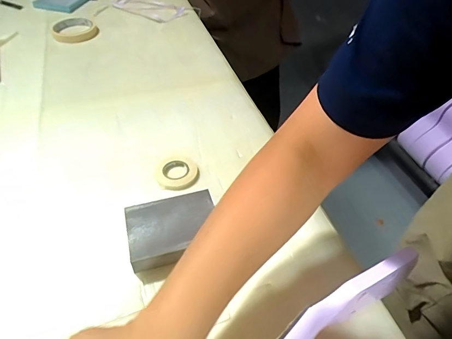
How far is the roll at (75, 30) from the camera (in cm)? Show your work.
Opposite edges: (52, 30), (99, 30)
True size: about 9.9 cm
Size in pixels = 99 - 52 = 47 px
Focal length: about 350 px
Distance = focal length * true size / size in pixels = 350 * 9.9 / 47 = 73.7 cm
